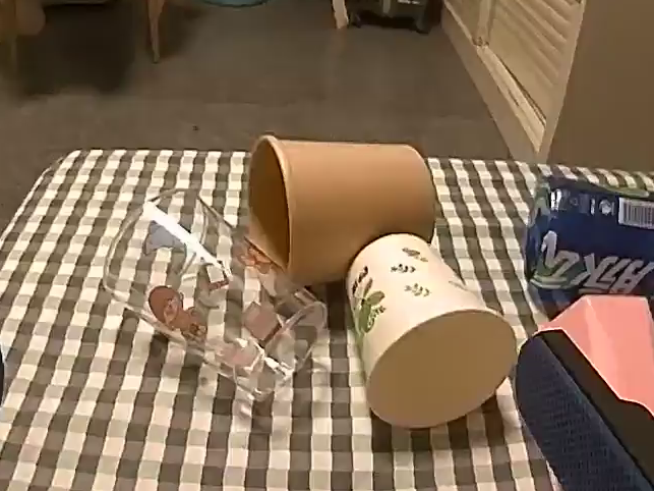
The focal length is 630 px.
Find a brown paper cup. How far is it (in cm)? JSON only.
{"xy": [318, 200], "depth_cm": 31.5}
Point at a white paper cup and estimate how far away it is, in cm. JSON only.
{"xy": [436, 347], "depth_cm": 25.0}
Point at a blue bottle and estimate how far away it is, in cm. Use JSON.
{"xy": [589, 237], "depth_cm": 31.3}
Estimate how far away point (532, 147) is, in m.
1.341
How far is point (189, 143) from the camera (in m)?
1.529
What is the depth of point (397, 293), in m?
0.271
